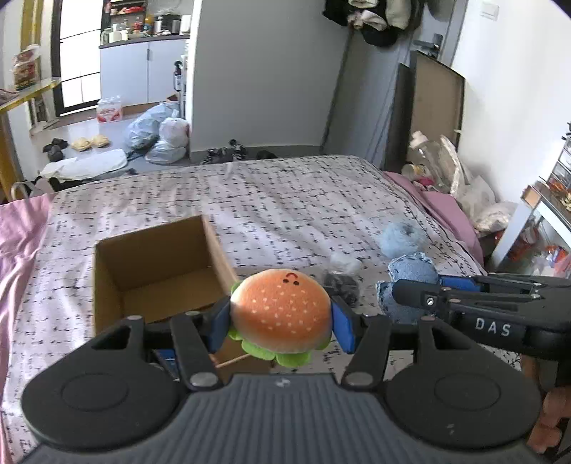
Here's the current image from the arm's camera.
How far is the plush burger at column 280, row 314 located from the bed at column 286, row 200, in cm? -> 47.1 centimetres.
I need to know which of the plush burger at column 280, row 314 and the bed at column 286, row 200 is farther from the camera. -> The bed.
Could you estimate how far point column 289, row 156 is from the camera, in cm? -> 174.8 centimetres.
